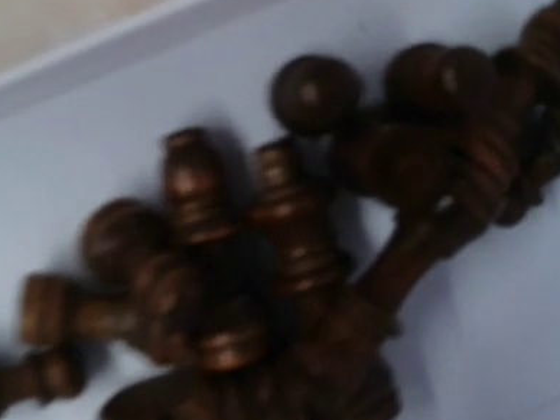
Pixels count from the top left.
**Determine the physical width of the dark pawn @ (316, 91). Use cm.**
1.6 cm

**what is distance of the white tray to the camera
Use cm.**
14.3 cm

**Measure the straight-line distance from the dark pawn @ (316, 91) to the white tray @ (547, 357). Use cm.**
7.6 cm

